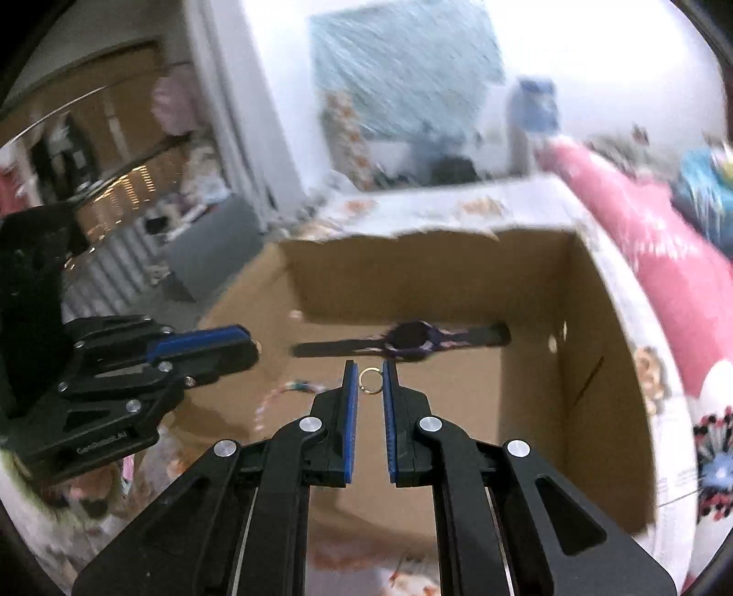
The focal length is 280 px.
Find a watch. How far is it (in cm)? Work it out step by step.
Location: (411, 342)
Endpoints: (398, 324), (404, 361)
Apparent size = sqrt((404 - 398)^2 + (361 - 324)^2) = 37 px
True size: about 3.5 cm
Depth = focal length * true size / apparent size = 280 * 3.5 / 37 = 26.5 cm
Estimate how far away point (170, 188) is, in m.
1.832
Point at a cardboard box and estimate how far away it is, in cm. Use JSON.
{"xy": [561, 389], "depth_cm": 18.5}
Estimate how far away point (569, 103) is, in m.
1.129
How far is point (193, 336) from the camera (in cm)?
11.1
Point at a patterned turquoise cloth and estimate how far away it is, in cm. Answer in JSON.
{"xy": [416, 65], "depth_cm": 134.6}
